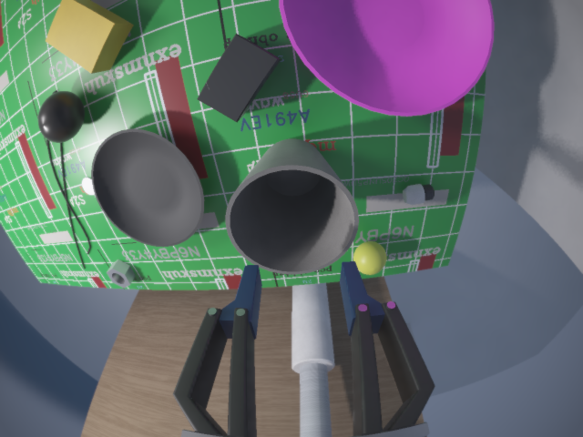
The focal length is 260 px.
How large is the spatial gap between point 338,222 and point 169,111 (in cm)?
19.0

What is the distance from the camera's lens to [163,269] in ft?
1.12

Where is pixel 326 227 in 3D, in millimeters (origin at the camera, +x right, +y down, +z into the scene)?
(29, 7, 215)

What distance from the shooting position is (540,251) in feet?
4.41

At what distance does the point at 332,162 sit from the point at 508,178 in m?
0.54

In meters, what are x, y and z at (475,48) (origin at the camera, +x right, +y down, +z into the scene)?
(0.160, -0.148, 0.151)

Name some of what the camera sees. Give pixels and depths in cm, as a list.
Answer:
- cup [291,211]: 25.0 cm
- coin [87,186]: 26.0 cm
- ball [370,258]: 27.7 cm
- plug [418,194]: 24.6 cm
- bowl [148,188]: 26.2 cm
- block [238,77]: 17.2 cm

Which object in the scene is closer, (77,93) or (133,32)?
(133,32)

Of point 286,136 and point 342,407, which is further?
point 342,407

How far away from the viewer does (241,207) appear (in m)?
0.20

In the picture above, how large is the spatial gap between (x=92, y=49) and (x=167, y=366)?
72.2cm

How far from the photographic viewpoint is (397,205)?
27.7 cm

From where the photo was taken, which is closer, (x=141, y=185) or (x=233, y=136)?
(x=233, y=136)

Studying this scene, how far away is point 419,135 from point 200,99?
206mm

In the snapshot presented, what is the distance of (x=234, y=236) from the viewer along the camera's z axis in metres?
0.18

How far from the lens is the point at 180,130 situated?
23.0 centimetres

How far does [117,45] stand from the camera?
168 millimetres

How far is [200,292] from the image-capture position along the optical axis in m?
0.80
